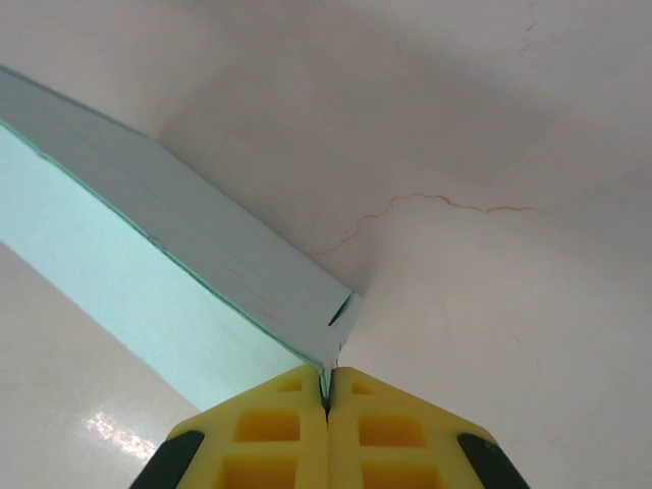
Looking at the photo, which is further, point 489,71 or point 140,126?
point 140,126

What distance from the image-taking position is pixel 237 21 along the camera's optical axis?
0.782ft

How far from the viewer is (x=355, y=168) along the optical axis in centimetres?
22.1

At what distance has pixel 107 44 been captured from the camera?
0.25 m

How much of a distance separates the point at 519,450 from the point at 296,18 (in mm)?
264

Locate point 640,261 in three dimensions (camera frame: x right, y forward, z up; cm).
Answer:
(15.9, 19.9, -0.8)

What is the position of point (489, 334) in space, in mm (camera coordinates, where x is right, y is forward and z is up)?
(85, 205, -46)

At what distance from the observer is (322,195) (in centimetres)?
22.2

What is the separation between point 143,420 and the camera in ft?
0.73

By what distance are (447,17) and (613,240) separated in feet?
0.49

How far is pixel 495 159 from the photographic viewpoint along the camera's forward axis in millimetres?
212

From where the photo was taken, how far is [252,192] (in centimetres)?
22.8

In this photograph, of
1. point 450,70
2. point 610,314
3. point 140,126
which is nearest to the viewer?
point 610,314

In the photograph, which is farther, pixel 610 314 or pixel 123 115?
pixel 123 115

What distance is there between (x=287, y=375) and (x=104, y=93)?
9.39 inches

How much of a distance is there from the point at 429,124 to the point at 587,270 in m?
0.11

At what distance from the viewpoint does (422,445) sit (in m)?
0.06
